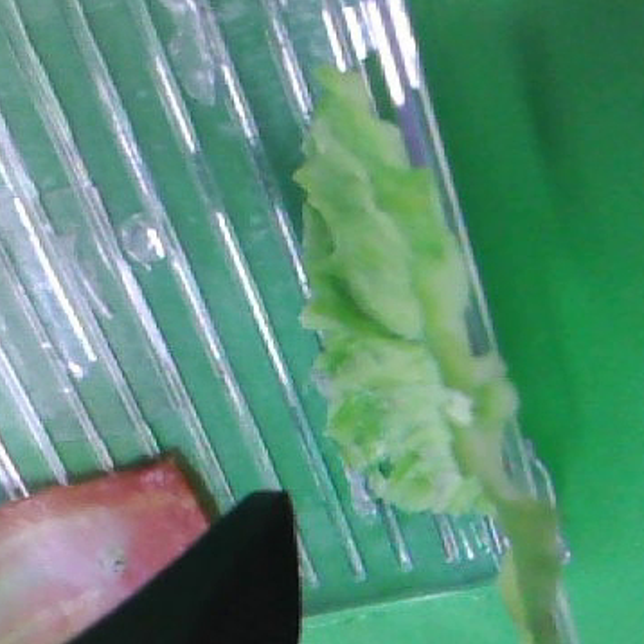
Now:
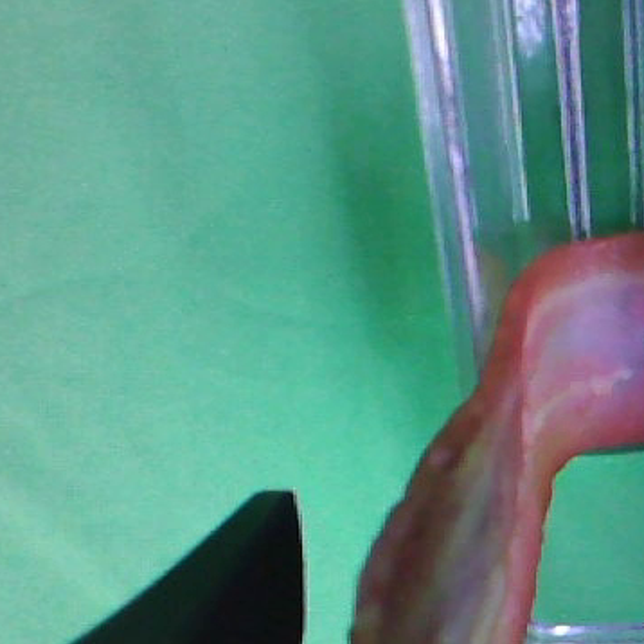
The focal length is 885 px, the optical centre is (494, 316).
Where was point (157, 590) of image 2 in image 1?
on the gripper
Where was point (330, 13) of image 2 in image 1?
out of view
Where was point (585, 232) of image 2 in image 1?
[20, 489]
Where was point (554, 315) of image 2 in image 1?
out of view
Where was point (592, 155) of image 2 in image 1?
[1, 433]
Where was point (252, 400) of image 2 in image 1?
out of view
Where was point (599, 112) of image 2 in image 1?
out of view
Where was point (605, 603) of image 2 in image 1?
out of view
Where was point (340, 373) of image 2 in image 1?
out of view
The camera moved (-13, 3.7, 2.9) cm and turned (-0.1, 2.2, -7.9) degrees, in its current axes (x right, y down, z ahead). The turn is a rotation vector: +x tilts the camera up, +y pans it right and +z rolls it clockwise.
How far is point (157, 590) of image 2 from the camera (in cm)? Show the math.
Same point in image 1: it moves with the camera, so can't triangulate
Depth by eye: about 9.0 cm
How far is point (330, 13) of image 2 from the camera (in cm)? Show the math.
Same point in image 1: out of view, so can't triangulate
Depth by eye: about 14.9 cm
